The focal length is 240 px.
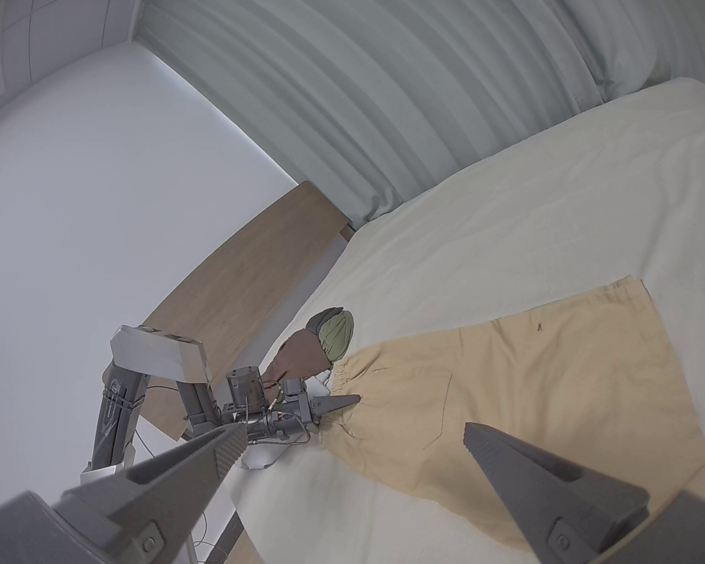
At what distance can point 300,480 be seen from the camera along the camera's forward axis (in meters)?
0.324

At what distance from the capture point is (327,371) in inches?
21.08

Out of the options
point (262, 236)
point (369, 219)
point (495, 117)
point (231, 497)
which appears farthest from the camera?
point (369, 219)

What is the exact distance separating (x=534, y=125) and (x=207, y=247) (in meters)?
1.582

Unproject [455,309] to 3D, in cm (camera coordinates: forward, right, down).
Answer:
(39.8, 18.1, 4.7)

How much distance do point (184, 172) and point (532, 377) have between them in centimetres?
156.8

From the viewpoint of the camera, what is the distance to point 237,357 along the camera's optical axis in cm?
93.5

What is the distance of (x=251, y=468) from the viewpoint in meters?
0.416

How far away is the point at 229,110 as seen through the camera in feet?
4.077

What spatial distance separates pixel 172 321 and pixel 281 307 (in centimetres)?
49.7

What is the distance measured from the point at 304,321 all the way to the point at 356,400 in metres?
0.612

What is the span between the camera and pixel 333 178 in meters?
1.372

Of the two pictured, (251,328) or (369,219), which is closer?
(251,328)

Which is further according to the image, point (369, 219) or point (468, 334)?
point (369, 219)

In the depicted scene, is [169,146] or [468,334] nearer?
[468,334]

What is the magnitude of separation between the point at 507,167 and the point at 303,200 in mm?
1084

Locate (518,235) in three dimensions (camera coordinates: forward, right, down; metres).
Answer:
(0.413, 0.328, -0.098)

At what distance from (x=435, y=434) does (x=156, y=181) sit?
1.503 metres

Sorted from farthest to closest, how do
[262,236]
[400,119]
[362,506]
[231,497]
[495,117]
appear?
1. [262,236]
2. [400,119]
3. [495,117]
4. [231,497]
5. [362,506]

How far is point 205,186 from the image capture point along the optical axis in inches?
44.55

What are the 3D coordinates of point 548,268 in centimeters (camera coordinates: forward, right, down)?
(30.5, 30.2, -2.8)

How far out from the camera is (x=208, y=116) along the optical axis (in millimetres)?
1228

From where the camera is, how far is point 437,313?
0.427m
